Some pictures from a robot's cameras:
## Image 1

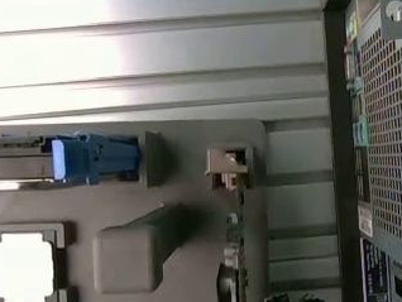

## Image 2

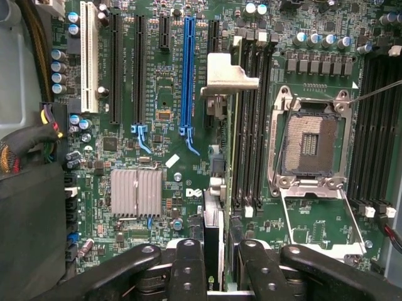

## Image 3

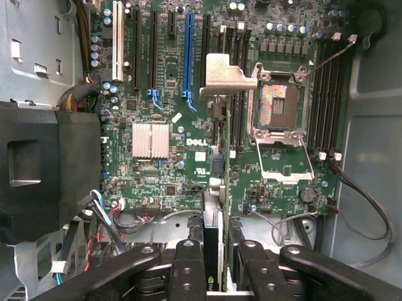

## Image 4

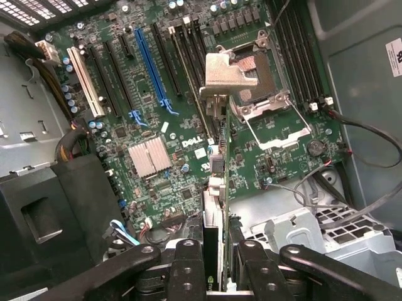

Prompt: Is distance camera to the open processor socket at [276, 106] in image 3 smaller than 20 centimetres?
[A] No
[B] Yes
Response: A

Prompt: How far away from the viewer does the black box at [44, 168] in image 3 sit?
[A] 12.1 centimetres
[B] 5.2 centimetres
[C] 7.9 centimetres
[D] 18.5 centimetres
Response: D

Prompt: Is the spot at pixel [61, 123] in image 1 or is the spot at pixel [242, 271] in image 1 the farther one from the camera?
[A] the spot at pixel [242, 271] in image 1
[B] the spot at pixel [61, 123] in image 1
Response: B

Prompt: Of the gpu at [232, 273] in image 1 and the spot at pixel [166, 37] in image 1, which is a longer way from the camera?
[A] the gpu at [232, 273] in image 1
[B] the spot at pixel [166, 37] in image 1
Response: B

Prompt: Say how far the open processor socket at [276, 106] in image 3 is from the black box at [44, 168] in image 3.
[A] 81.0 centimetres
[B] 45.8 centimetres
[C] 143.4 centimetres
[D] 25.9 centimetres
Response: D

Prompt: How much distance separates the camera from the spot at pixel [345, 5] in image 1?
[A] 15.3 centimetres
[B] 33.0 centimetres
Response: B

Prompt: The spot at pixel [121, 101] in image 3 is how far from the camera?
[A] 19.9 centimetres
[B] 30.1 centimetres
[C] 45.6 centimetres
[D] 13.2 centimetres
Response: B

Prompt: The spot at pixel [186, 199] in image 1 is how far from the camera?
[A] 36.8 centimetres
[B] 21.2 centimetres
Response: A

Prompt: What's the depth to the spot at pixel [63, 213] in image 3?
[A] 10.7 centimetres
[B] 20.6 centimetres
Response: B

